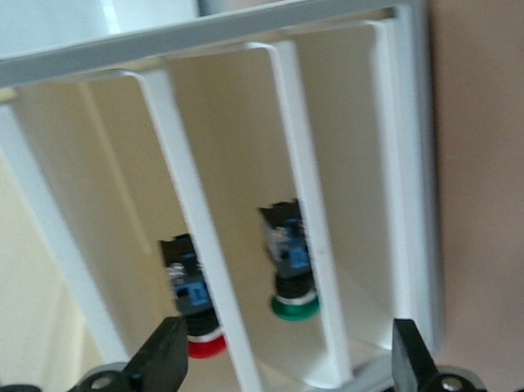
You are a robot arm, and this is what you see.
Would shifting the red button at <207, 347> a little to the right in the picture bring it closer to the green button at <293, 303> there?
yes

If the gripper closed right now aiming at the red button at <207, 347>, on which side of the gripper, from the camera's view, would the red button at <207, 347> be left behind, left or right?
left

